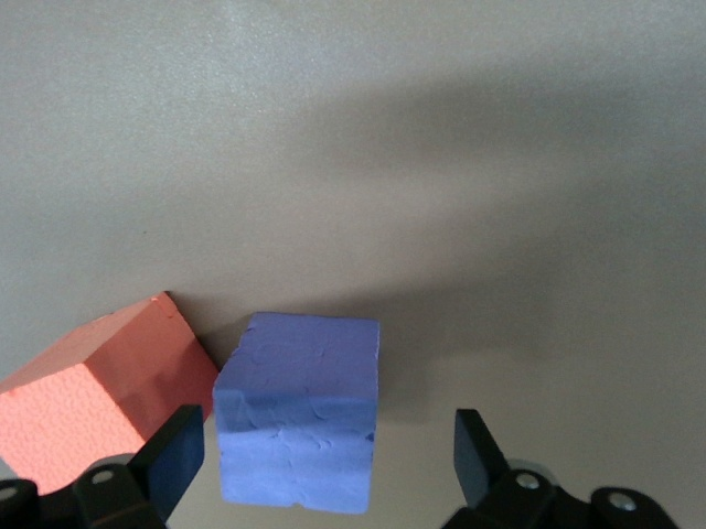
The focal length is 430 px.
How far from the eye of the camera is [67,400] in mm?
153

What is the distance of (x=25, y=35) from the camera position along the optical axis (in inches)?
6.49

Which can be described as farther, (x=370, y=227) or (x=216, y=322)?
(x=216, y=322)

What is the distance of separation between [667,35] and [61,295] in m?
0.281

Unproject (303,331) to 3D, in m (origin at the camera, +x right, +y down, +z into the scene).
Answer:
(-0.024, 0.028, 0.192)

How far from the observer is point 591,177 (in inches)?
6.90

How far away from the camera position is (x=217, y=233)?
0.191 m

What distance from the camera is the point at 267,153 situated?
0.582 ft

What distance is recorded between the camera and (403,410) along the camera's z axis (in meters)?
0.223

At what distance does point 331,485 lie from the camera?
0.167 metres

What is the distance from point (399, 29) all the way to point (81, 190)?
0.494ft

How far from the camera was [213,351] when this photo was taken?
215 millimetres

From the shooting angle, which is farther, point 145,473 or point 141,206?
point 141,206

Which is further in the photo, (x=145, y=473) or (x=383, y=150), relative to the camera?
(x=383, y=150)

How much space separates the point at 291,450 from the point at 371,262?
8.4cm

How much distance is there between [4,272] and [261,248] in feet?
0.417

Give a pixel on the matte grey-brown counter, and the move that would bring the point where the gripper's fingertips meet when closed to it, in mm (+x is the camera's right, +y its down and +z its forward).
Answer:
(441,143), offset (45, -113, 9)

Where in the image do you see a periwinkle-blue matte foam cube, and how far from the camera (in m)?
(300, 423), 0.157 m

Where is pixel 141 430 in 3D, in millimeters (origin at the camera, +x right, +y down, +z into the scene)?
(-81, 61, 160)

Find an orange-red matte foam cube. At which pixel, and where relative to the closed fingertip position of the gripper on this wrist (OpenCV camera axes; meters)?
(100, 386), offset (-0.080, -0.021, -0.014)
